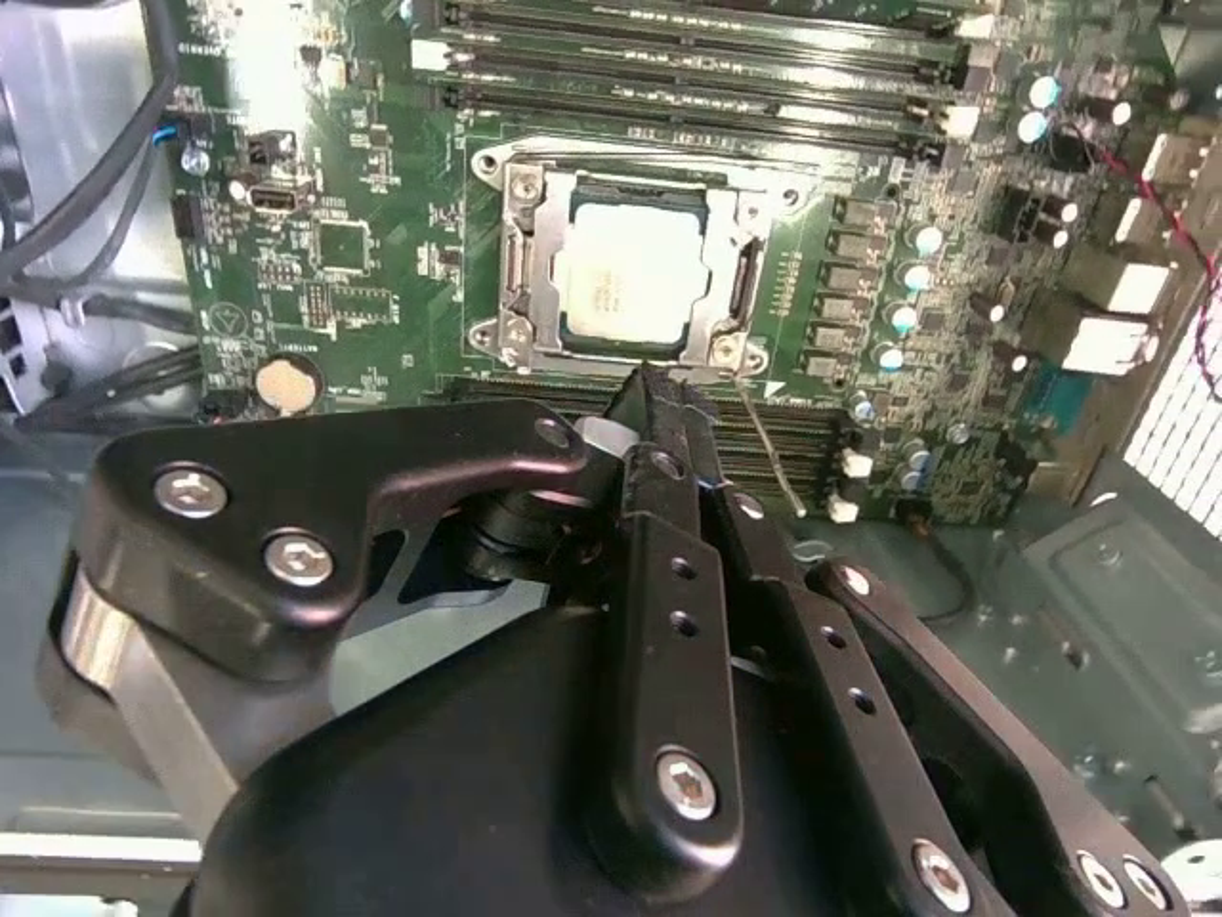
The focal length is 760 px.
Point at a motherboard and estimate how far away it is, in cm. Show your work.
Location: (842, 211)
Edges: (186, 261), (1169, 261)
Size in the image = 1169 − 186 = 983 px
True size ≈ 30.5 cm
Depth = focal length × true size / size in the image = 760 × 30.5 / 983 = 23.6 cm
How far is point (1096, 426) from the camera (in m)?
0.254
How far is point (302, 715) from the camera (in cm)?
6.7
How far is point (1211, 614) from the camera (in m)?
0.198
